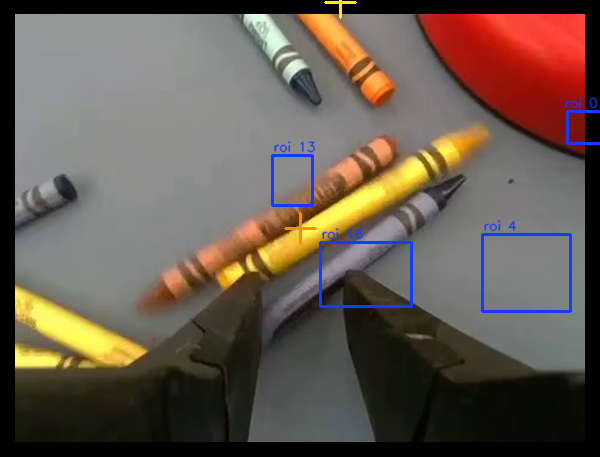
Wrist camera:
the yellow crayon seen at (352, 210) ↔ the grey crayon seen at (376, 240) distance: 0.01 m
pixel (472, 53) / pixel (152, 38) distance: 0.11 m
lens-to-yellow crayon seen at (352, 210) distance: 0.11 m
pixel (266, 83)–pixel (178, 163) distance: 0.04 m
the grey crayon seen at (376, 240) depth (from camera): 0.12 m
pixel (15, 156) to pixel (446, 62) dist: 0.15 m
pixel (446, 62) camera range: 0.13 m
